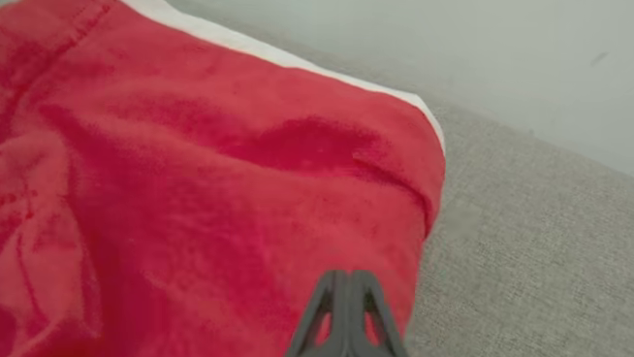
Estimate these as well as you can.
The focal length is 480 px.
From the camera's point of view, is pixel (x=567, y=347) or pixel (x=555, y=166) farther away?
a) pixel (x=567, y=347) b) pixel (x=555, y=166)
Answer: b)
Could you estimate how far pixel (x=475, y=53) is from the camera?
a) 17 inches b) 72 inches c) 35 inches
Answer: a)
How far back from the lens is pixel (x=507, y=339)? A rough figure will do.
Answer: 6 inches
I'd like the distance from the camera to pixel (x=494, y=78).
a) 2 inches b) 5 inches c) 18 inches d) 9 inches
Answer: c)
